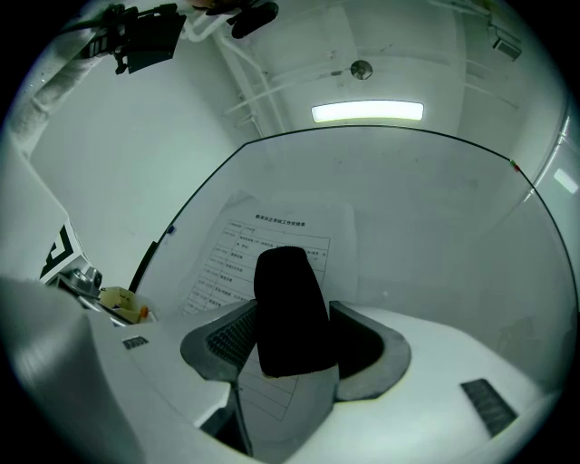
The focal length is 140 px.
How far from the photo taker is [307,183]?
0.25 m

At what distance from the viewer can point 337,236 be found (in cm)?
17.1

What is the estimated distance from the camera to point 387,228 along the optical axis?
156 mm

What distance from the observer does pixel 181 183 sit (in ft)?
3.91

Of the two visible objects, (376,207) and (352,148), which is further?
(352,148)

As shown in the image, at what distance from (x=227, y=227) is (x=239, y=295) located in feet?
0.46

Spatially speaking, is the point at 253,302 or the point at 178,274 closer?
the point at 253,302

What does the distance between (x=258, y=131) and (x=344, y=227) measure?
7.447 feet

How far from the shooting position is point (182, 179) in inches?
46.98

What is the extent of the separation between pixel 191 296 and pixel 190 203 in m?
0.33

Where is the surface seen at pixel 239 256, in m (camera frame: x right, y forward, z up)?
(-0.080, 0.198, -0.035)

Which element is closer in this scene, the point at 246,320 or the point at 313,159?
the point at 246,320

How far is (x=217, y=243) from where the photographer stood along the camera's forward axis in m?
0.23

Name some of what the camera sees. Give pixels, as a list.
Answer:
- eraser [288,308]

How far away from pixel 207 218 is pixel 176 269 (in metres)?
0.13

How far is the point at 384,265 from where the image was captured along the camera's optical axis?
0.13 meters

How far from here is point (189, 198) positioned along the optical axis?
407 millimetres

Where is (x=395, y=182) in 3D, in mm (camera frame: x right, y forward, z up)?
(178, 195, 87)
